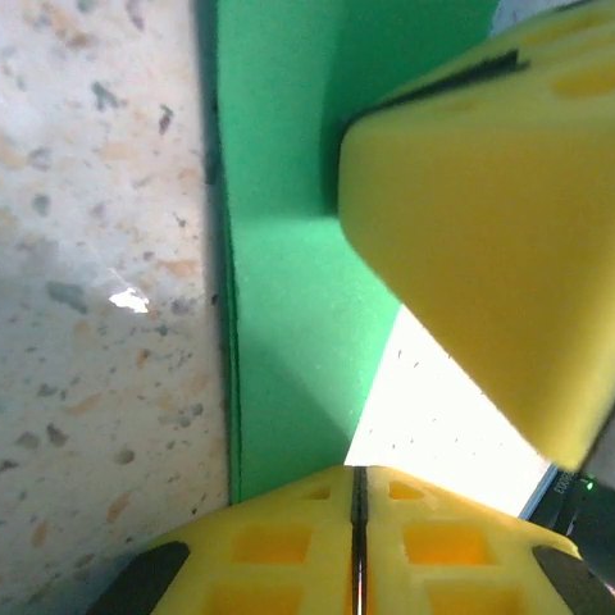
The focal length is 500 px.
- How much must you move, and which ways, to put your fingers on the green sheet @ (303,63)? No need to be exact. Say it as you would aloud.
- one centimetre left; seven centimetres up; one centimetre back
